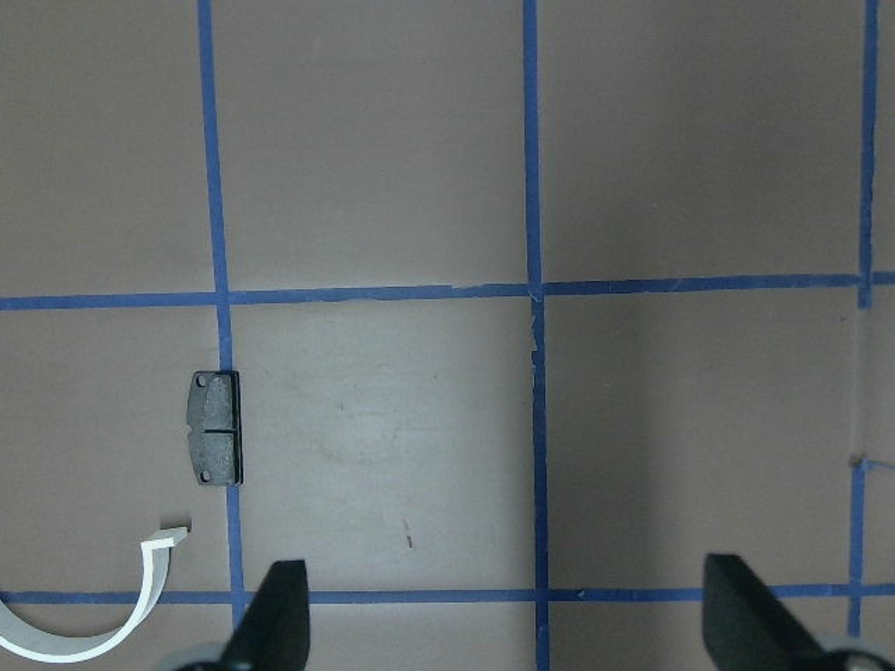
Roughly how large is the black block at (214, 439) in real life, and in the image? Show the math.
Real size ≈ 9.0 cm
Edge pixels: (211, 370), (217, 486)
Apparent size = √((217 - 211)² + (486 - 370)²) = 116 px
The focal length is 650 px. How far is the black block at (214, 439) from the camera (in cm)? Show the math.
Depth = focal length × real size / apparent size = 650 × 9.0 / 116 = 50.4 cm
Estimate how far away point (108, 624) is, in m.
0.525
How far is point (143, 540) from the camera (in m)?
0.518
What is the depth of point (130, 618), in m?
0.497
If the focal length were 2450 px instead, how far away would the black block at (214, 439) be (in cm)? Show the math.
Depth = focal length × real size / apparent size = 2450 × 9.0 / 116 = 190.1 cm
